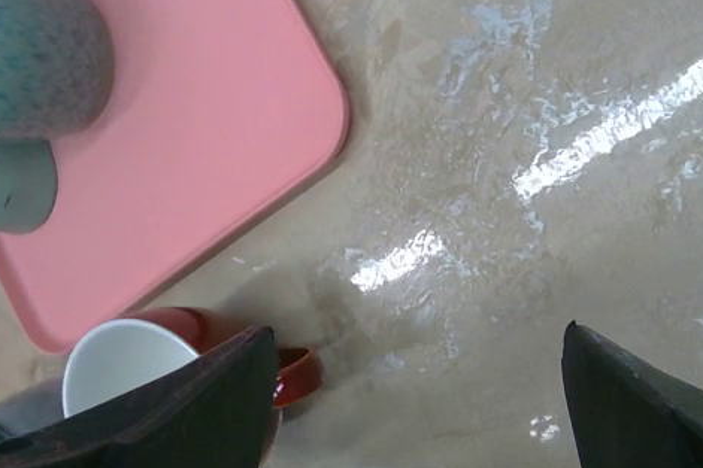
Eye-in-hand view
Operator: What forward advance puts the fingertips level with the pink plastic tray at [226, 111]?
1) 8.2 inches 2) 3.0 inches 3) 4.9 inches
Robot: 1
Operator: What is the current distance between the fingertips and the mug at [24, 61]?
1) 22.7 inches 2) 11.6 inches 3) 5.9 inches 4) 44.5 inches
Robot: 2
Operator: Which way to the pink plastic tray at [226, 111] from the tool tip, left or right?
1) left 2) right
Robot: 1
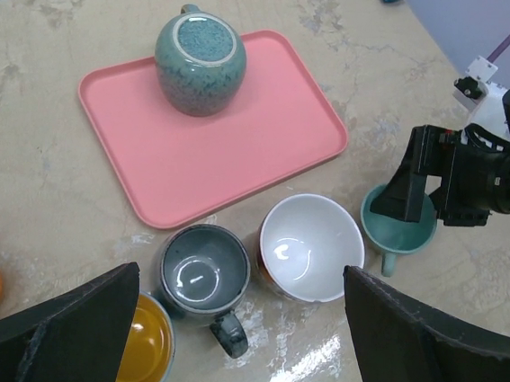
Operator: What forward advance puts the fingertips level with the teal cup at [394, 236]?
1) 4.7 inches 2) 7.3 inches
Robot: 2
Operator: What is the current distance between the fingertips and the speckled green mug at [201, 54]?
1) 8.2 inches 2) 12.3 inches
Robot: 2
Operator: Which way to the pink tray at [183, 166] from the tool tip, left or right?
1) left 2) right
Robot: 1
